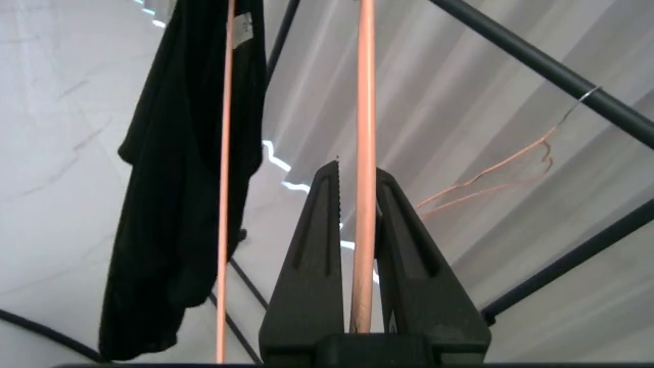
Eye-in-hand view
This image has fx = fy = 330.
Query: What distance separates point x=449, y=174 from the camera? Use cm. Return JSON.
Result: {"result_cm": 118.7}
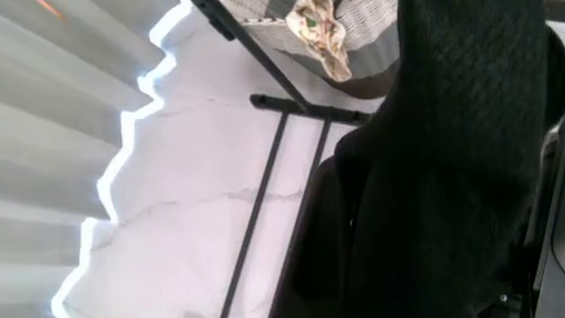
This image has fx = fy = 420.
Query: What distance separates point x=40, y=257 from the camera? Use cm. Return JSON.
Result: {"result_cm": 128.7}
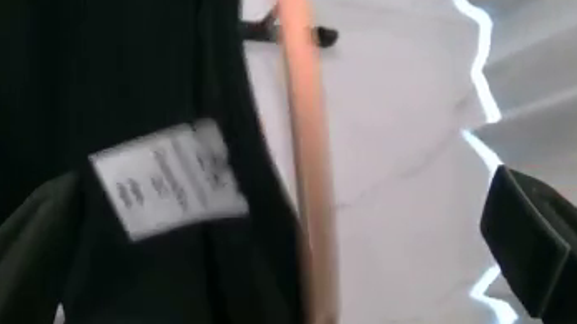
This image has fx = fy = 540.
Query: What distance separates point x=355, y=44 from the camera? Use cm. Return JSON.
Result: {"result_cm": 137.0}
